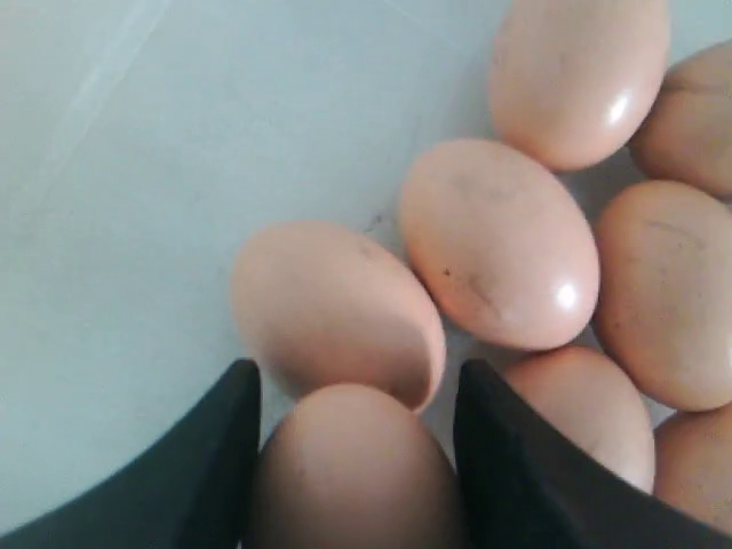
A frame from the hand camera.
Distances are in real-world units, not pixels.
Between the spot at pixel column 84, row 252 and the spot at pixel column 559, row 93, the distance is 0.140 m.
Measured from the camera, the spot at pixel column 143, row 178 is 0.172 m away.
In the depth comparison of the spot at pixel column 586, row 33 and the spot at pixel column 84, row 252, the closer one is the spot at pixel column 586, row 33.
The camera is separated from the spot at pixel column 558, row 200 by 0.137 m.
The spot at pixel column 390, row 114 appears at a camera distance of 0.177 m.
